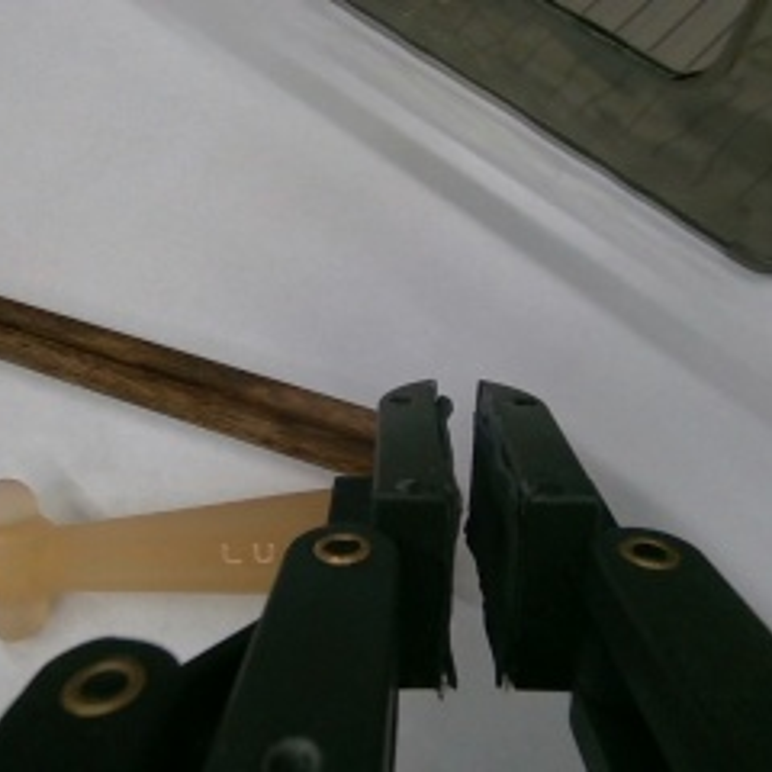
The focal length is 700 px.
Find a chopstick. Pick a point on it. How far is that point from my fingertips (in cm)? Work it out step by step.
Where the fingertips would meet: pixel (441, 427), depth ~ 11.2 cm
Chopstick: pixel (213, 394), depth ~ 13.6 cm
Ahead = object depth - fingertip depth = 13.6 - 11.2 = 2.4 cm
Right of the fingertips ~ -4.2 cm
Down from the fingertips ~ -0.5 cm
Straight-line distance = sqrt(ahead**2 + right**2 + down**2) = sqrt(2.4**2 + (-4.2)**2 + (-0.5)**2) = 4.9 cm
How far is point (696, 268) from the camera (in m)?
0.150
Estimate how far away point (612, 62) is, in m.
0.138
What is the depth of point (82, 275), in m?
0.152
